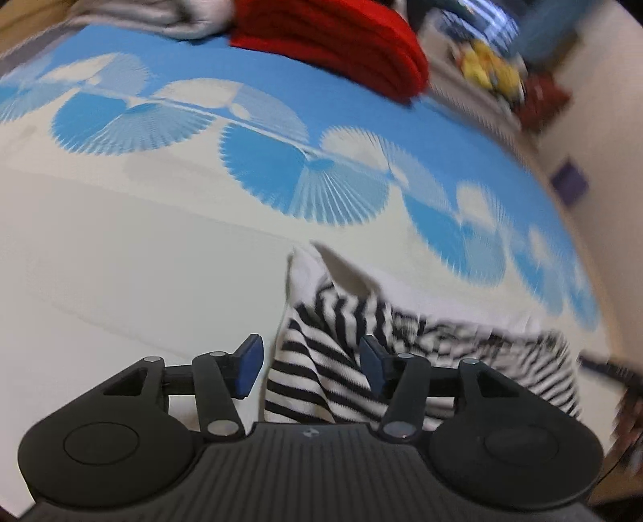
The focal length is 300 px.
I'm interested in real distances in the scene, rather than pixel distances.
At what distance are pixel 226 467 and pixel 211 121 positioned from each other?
0.458 meters

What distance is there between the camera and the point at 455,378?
0.084 m

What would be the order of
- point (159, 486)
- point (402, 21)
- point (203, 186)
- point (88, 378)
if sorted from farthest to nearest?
point (402, 21) > point (203, 186) > point (88, 378) > point (159, 486)

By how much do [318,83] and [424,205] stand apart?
1.271 feet

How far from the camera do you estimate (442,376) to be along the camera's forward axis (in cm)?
8.6

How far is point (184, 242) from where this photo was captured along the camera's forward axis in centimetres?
28.3

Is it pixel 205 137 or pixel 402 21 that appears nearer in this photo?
pixel 205 137

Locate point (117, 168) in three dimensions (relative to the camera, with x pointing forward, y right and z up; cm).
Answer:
(29.0, -24.0, 12.0)

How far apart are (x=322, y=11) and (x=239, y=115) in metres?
0.375

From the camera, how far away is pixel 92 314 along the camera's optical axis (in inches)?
8.23

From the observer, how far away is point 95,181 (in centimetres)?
26.9

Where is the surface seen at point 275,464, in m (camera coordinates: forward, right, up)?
(0.048, -0.008, -0.038)

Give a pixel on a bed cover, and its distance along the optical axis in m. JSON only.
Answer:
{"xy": [120, 261], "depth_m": 0.244}

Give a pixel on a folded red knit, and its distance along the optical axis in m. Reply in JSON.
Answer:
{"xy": [333, 44], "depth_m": 0.587}

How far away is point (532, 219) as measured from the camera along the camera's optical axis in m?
0.754

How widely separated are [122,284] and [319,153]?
1.141 feet

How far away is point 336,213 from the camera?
0.393 metres

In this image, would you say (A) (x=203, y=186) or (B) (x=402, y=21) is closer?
(A) (x=203, y=186)

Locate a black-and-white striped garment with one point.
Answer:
(322, 361)

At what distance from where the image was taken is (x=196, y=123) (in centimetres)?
38.1
